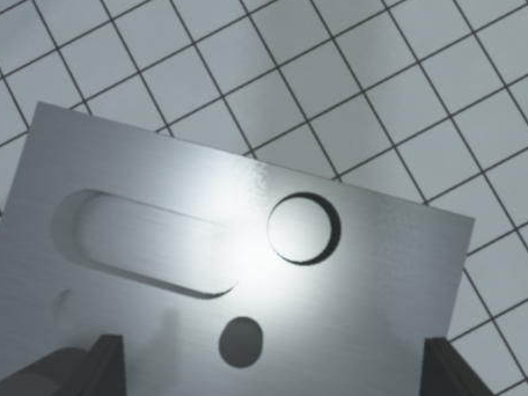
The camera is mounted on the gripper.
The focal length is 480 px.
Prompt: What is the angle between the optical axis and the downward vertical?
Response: Approx. 4°

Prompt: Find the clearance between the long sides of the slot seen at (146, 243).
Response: Approx. 3.5 cm

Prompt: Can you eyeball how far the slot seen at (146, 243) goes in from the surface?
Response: Approx. 2.4 cm

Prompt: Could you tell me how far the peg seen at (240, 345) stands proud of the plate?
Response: Approx. 1.6 cm

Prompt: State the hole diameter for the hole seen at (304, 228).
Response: Approx. 3.4 cm

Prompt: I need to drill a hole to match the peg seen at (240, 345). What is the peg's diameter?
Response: Approx. 1.9 cm

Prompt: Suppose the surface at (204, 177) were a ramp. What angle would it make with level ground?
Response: Approx. 0°

